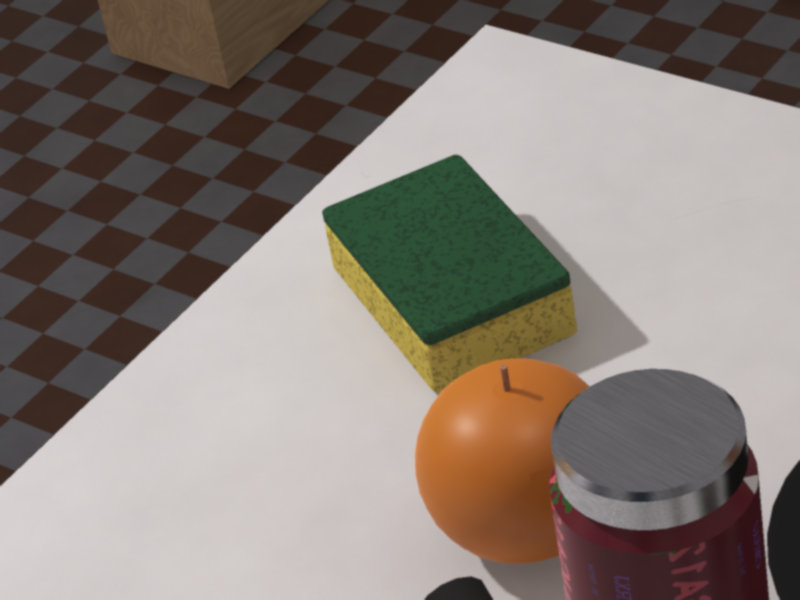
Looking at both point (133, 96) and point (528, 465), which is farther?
point (133, 96)

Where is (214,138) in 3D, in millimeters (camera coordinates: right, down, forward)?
(-188, -164, 2720)

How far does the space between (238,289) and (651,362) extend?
175 millimetres

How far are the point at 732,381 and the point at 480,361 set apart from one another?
0.094 m

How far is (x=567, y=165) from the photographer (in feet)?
3.614

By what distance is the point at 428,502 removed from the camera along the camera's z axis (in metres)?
0.911

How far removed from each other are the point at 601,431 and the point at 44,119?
2075mm

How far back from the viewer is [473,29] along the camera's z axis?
2.803 metres

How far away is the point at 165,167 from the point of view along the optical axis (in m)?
2.694

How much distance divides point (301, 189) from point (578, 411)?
1.861 meters

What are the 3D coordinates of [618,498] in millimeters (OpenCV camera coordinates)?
(61, 56, 753)

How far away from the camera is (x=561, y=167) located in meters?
1.101

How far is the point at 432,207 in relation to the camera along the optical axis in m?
1.042

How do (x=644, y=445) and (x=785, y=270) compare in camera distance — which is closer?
(x=644, y=445)

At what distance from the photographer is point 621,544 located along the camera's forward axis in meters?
0.763

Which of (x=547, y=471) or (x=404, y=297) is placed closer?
(x=547, y=471)

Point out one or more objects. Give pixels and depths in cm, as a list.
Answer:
- sponge (449, 271): 101.0 cm

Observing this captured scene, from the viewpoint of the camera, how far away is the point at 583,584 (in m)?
0.784
